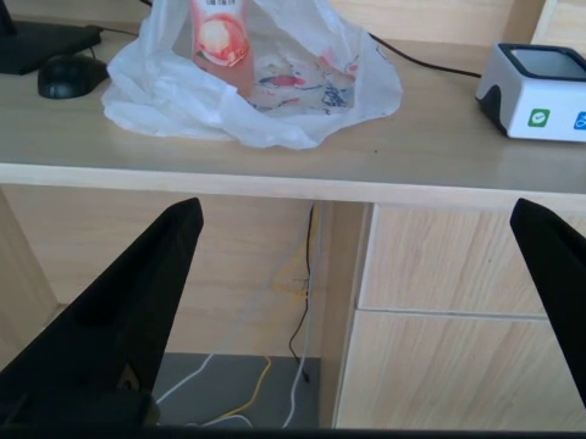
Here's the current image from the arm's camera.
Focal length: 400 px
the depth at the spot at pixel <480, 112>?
44.4 cm or so.

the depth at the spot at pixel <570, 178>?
32.7 cm or so.

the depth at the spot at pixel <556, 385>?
46.6 cm or so.

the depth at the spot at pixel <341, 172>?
32.9 cm or so.

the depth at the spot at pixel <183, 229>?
11.6 cm or so.

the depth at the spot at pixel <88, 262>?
109.2 cm or so.

